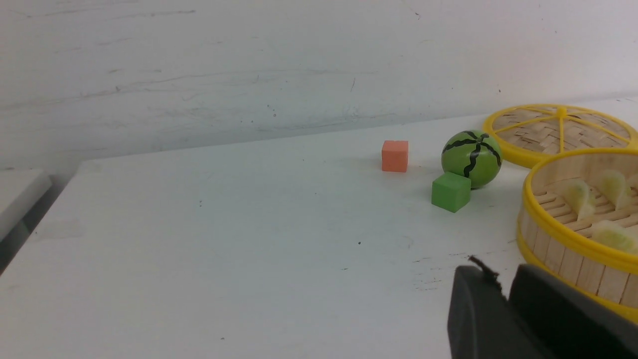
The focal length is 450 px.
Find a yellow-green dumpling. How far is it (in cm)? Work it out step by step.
Pixel: (574, 191)
Edges: (568, 205), (590, 189)
Size in the image = √((590 − 568)² + (205 − 189)²) = 27 px
Actual size ≈ 2.8 cm
Distance from the camera = focal length × actual size / size in the image = 450 × 2.8 / 27 = 46.7 cm
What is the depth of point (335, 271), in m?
0.479
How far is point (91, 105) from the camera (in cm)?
76.0
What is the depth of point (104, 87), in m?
0.748
